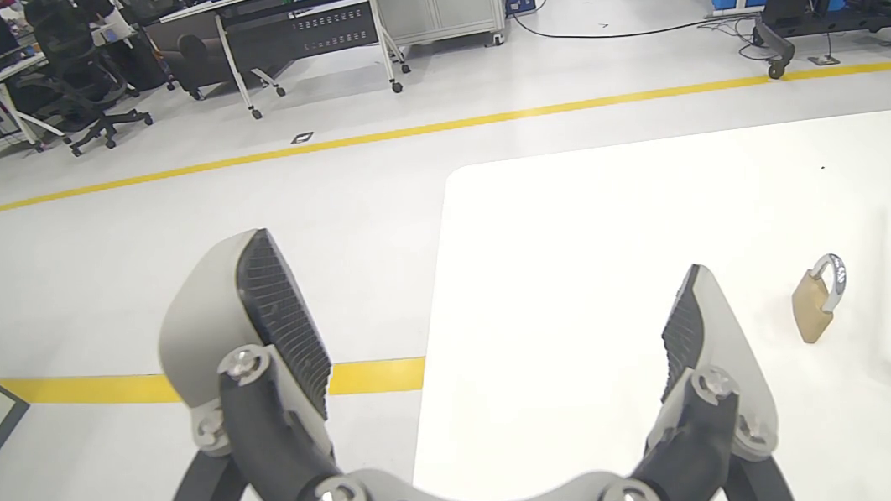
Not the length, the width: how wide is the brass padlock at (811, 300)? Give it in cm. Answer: 3.1cm
